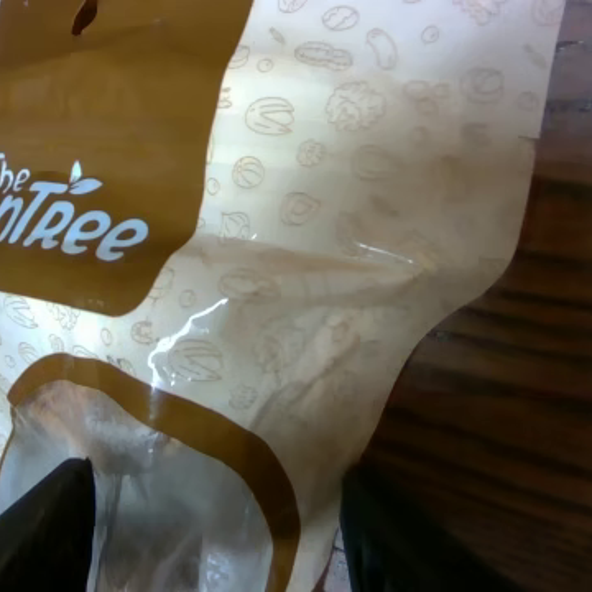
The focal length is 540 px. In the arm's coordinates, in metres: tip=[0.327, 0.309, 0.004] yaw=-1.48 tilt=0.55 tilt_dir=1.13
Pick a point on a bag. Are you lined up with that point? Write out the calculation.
Bag: pixel (198, 191)
Spot straight below the gripper: (222, 489)
Offset right in the image ≈ 0.000 m
Offset up in the image ≈ 0.052 m
Image right, in the arm's axes = (cos(yaw), sin(yaw)) = (cos(-1.48), sin(-1.48)) = (0.091, -0.996)
Image up, in the arm's axes = (-sin(yaw), cos(yaw)) = (0.996, 0.091)
Move = offset right * image right + offset up * image up = 0.000 * (0.091, -0.996) + 0.052 * (0.996, 0.091) = (0.052, 0.005) m
New position = tip + move = (0.327, 0.309) + (0.052, 0.005) = (0.379, 0.314) m
Distance to move = sqrt(0.052^2 + 0.005^2) = 0.052 m
Lined up (within 0.02 m)? 0.052 >= 0.02, so no
